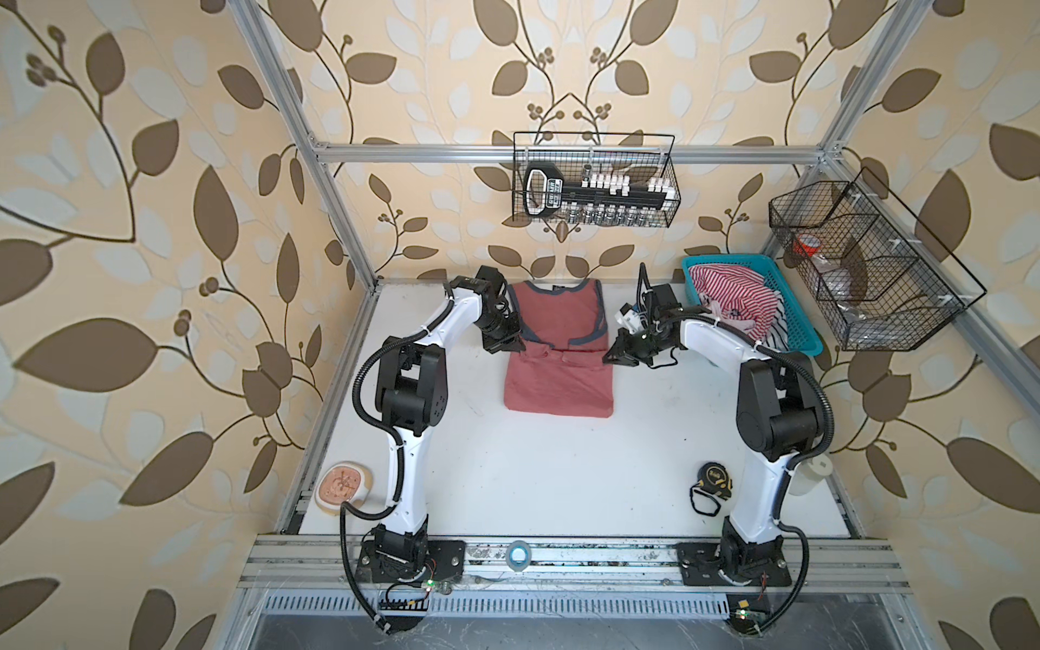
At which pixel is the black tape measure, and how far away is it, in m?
(713, 478), 0.831 m
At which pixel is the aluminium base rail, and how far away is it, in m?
(845, 566), 0.766 m
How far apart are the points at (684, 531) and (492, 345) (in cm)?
55.2
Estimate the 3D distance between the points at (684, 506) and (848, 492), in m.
0.39
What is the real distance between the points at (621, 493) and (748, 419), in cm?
38.4
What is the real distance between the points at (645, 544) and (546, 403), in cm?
35.0
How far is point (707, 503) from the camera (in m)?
0.83
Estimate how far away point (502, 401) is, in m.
0.96
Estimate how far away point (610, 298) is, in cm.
119.8
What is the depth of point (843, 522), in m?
0.80
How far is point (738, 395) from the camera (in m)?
0.57
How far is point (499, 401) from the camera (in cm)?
97.4
